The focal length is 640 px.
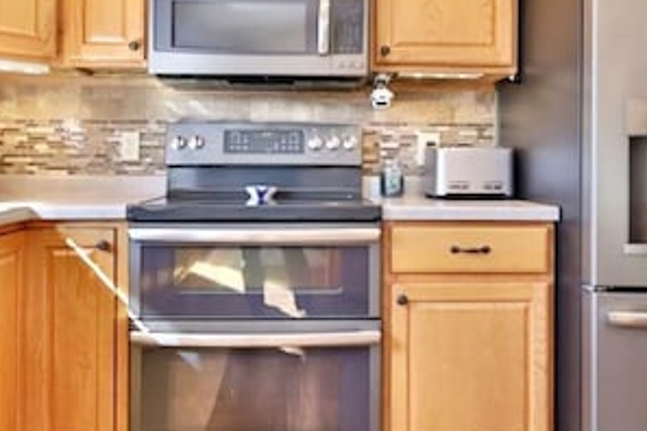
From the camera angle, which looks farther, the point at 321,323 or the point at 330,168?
the point at 330,168

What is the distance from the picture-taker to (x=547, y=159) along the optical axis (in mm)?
2007

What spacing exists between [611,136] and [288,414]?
3.92ft

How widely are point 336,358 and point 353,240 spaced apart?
0.35 m

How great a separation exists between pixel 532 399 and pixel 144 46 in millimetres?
1661

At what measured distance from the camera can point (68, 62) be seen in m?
2.11

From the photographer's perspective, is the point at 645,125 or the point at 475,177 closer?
the point at 645,125

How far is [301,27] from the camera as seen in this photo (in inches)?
80.7

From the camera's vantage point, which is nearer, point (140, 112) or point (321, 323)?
point (321, 323)

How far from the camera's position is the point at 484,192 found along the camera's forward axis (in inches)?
85.2

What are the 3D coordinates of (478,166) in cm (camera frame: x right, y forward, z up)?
(52, 216, 17)

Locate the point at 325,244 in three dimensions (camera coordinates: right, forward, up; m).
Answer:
(0.01, 1.88, -0.08)

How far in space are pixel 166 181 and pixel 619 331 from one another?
157cm

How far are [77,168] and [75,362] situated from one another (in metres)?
0.83

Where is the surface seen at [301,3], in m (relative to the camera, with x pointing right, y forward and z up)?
(-0.07, 2.04, 0.70)

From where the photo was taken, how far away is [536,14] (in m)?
2.06

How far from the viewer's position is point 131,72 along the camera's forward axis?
2322 mm

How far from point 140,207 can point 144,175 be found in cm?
63

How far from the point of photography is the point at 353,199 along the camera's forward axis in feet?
7.63

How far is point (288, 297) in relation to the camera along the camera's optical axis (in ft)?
6.19

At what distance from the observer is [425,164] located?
2387 mm
